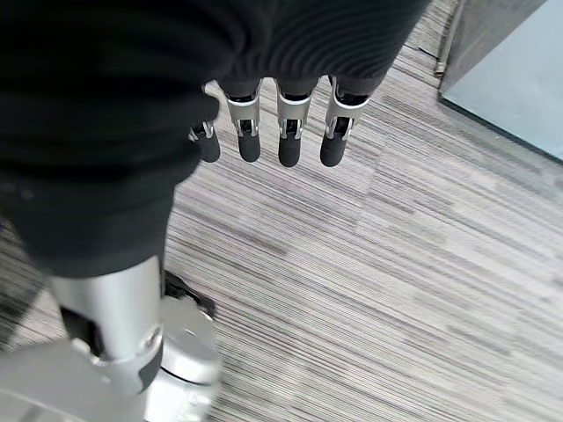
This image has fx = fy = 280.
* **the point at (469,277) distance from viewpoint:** 651 mm
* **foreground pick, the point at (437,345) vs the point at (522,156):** the point at (437,345)
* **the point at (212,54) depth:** 61 mm
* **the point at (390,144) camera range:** 700 mm
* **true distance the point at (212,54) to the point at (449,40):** 997 mm
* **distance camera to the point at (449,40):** 768 mm
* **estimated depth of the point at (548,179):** 751 mm
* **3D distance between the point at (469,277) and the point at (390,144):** 371 mm
